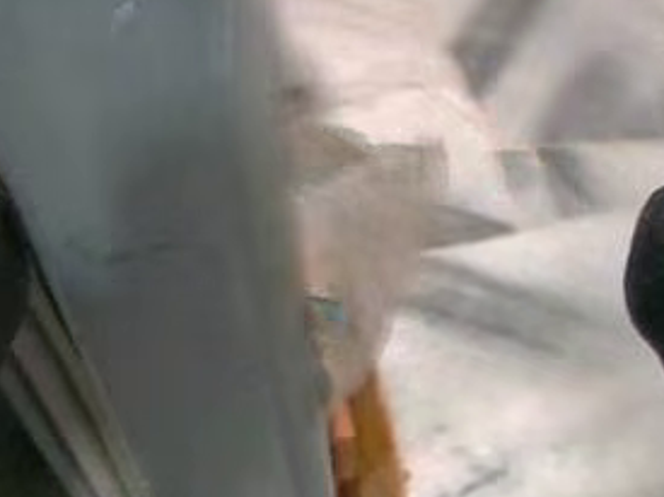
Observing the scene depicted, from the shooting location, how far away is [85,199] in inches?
3.78

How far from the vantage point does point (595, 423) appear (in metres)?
0.971

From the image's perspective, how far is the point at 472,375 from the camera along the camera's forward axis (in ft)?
3.297

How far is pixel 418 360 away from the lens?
3.332 feet

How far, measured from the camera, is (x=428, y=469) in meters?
0.945

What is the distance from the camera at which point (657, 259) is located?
102mm

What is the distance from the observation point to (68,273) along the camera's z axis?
0.102 metres
